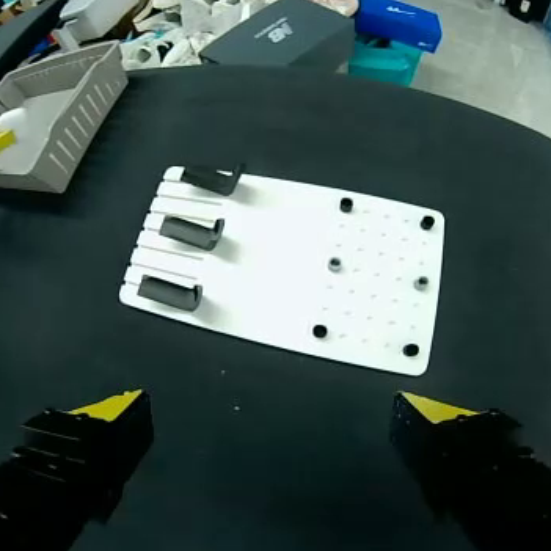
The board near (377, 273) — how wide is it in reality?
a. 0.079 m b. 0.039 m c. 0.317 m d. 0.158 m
d

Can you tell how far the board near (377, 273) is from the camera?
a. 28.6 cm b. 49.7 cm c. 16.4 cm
a

